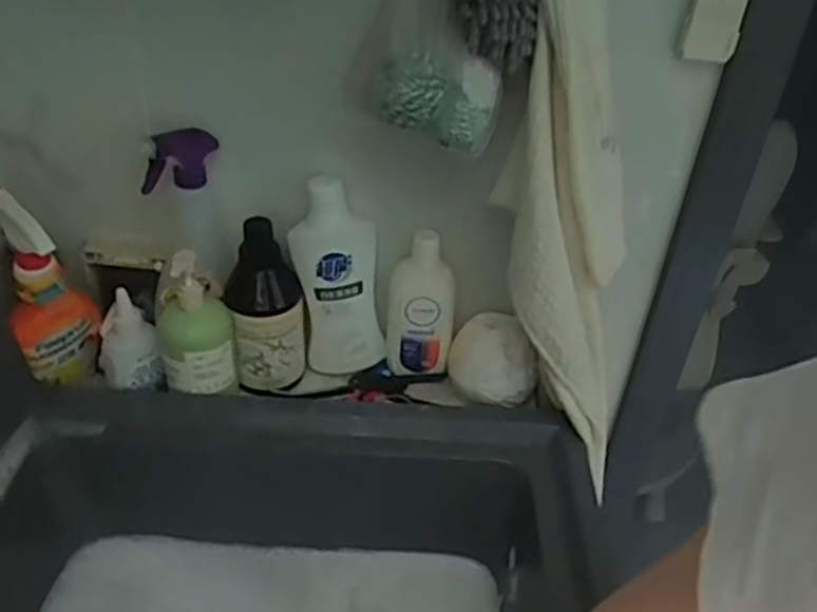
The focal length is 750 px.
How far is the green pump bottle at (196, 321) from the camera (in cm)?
79.6
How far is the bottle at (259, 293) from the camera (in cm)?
83.2
